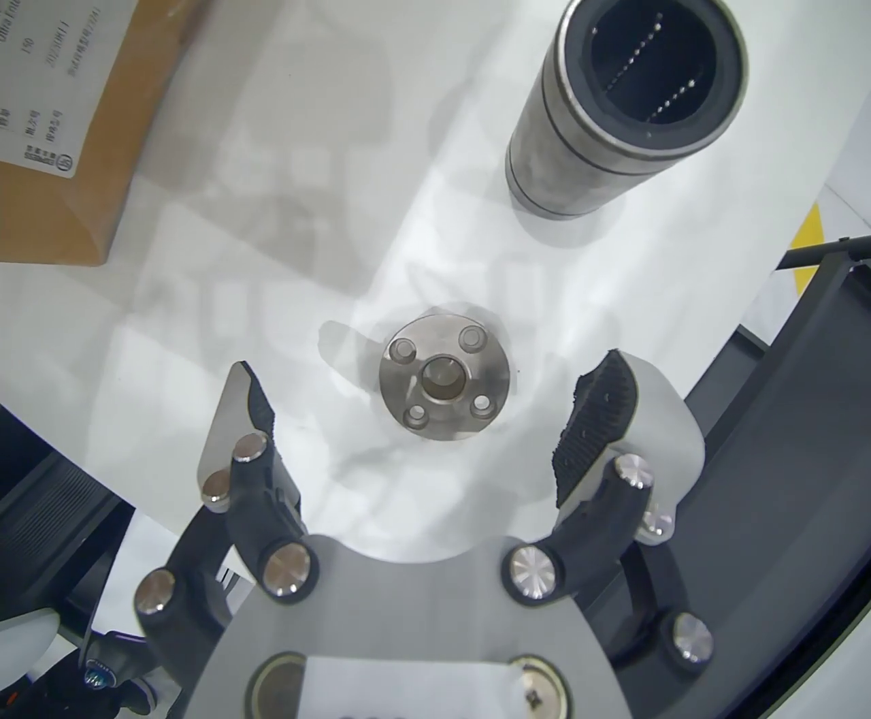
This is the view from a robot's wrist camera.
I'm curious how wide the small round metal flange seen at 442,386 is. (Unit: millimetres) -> 57 millimetres
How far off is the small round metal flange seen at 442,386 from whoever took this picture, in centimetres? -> 14 centimetres
